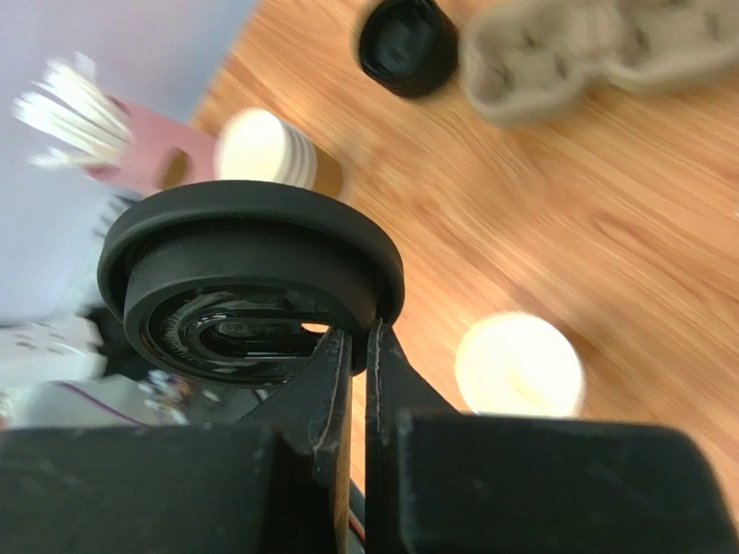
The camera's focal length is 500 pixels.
The camera sees the spot at pixel [312, 318] at a depth of 14.2 cm.
In this image, the depth of the spot at pixel [231, 136] is roughly 49.2 cm.
The spot at pixel [78, 175] appears at a camera distance of 75.5 cm.
The direct distance between the spot at pixel [19, 285] and the spot at pixel [541, 386] works out to 83.6 cm.
Between the spot at pixel [541, 386] and the spot at pixel [70, 405], the nearer to the camera turns out to be the spot at pixel [541, 386].
The spot at pixel [70, 405] and the spot at pixel [78, 175] are 39.6 cm apart.
Given the spot at pixel [19, 285] and the spot at pixel [417, 71], the farther one from the lens is the spot at pixel [19, 285].
